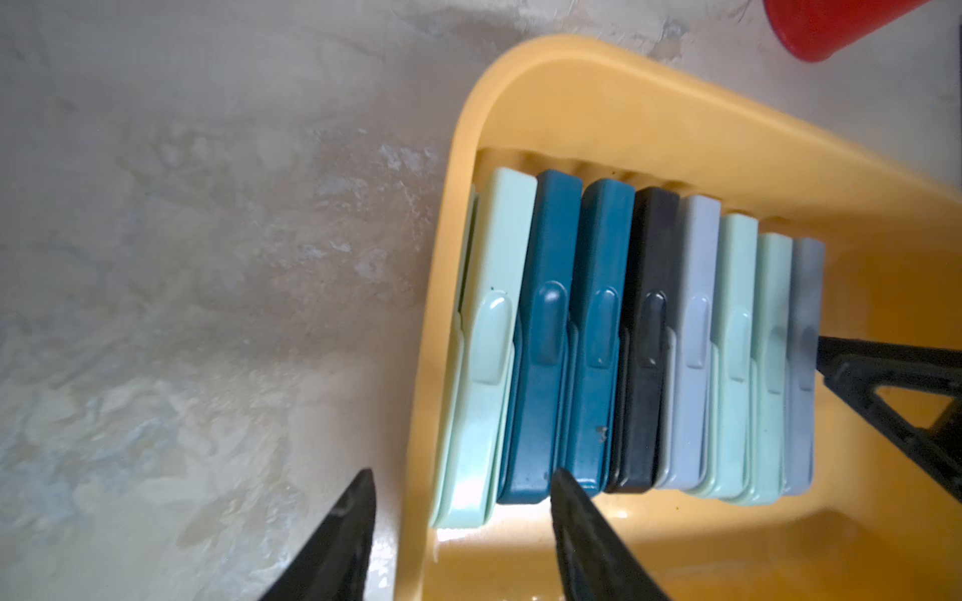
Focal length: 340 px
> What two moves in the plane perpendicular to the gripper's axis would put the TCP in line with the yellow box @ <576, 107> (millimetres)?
right: 41, up: 89
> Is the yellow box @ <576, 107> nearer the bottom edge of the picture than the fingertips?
no
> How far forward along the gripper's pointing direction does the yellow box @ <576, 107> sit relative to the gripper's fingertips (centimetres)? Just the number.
8.5
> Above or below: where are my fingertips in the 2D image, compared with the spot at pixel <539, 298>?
below
